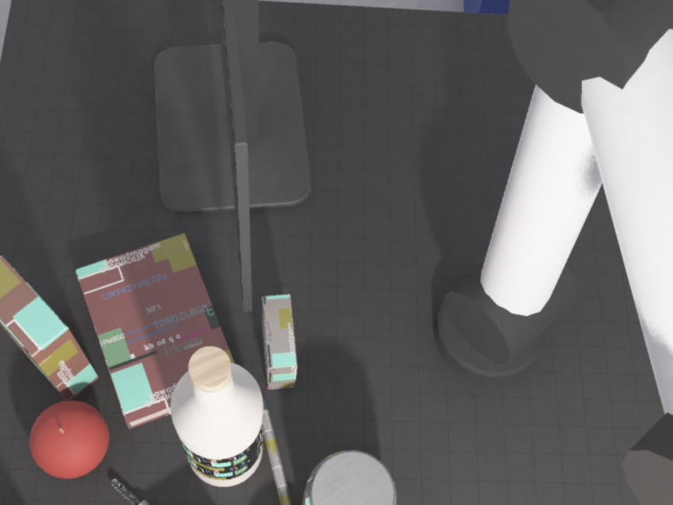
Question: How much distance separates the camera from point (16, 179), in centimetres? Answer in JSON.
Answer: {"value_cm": 102.8}

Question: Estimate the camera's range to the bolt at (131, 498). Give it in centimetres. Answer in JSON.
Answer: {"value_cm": 89.4}

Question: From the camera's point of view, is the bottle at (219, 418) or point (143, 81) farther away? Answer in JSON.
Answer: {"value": "point (143, 81)"}

